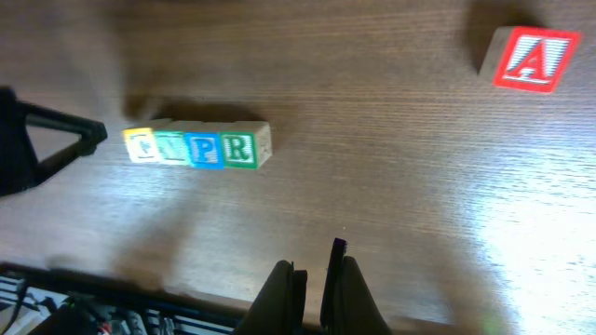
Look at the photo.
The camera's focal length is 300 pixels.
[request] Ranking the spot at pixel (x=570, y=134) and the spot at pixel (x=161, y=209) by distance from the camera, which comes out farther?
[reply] the spot at pixel (x=161, y=209)
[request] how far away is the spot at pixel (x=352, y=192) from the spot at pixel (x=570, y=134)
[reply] 14.9 cm
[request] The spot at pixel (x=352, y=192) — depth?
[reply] 25.2 cm
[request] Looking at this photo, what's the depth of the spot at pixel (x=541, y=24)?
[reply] 17.5 cm
